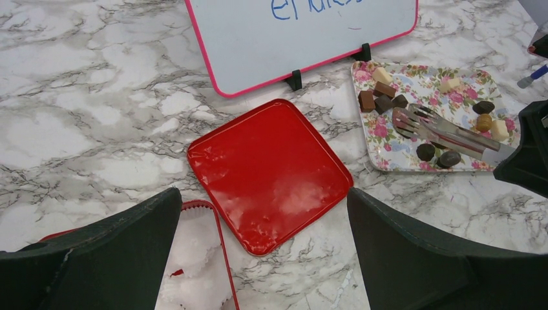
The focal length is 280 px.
left or right: which way must the chocolate at pixel (x=366, y=99) be moved to line up with the gripper?
Answer: Left
In the image, should the red lid at pixel (x=274, y=177) move up or down to reach the chocolate at pixel (x=366, y=99)?
Answer: Up
In image coordinates, is the chocolate at pixel (x=366, y=99) located right or left of the pink-framed white board at pixel (x=267, y=38)?
Answer: Right
When the chocolate at pixel (x=366, y=99) is moved to the red lid at pixel (x=274, y=177), does it go right or left in the photo?
Answer: Left
Vertically in the frame, which direction is the pink-framed white board at pixel (x=267, y=38) from the red lid at pixel (x=274, y=177): down or up?
Answer: Up
